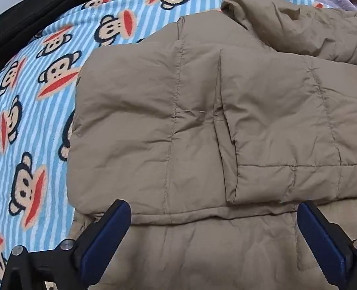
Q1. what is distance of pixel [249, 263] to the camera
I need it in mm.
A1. 124

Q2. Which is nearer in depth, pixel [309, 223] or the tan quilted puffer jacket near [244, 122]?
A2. pixel [309, 223]

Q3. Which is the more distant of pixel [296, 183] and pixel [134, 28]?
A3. pixel [134, 28]

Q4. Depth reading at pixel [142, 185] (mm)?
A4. 147

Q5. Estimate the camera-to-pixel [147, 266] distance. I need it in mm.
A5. 132

